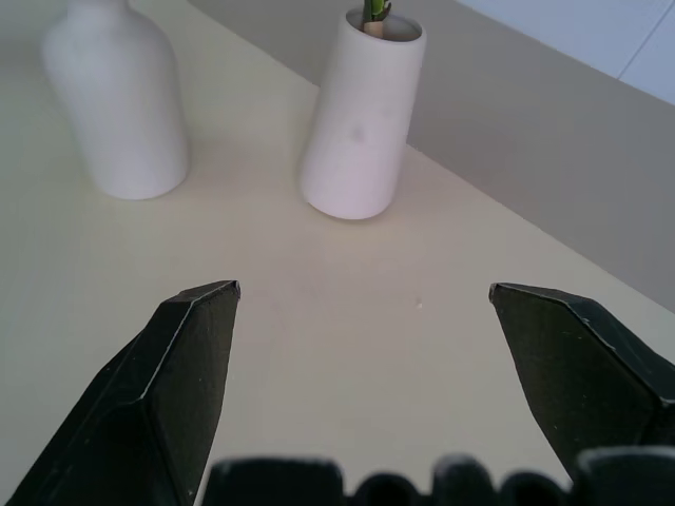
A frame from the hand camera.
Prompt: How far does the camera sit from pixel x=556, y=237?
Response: 15.3 inches

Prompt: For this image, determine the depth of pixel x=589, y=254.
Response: 15.0 inches

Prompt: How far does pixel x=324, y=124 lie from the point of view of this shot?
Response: 11.6 inches

